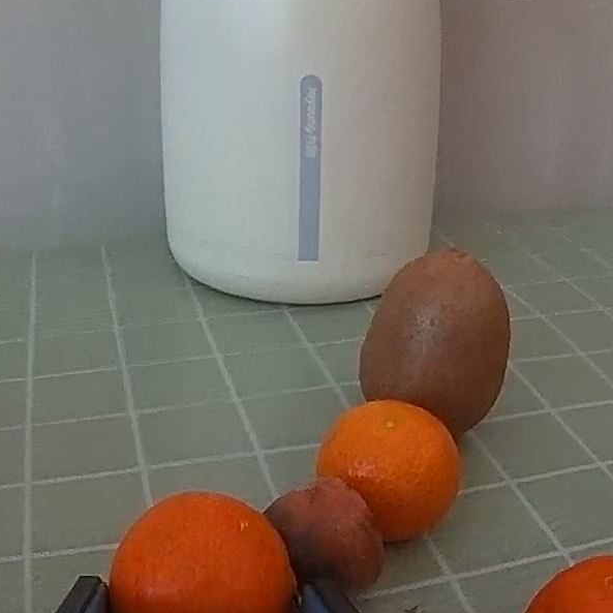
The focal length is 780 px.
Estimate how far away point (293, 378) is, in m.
0.28
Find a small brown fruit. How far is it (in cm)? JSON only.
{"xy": [328, 527], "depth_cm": 17.3}
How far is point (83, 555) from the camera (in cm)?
20.7
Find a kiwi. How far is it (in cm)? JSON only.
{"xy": [433, 343], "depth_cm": 21.9}
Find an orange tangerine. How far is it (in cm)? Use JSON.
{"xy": [202, 574], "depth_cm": 14.2}
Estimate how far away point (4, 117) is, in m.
0.39
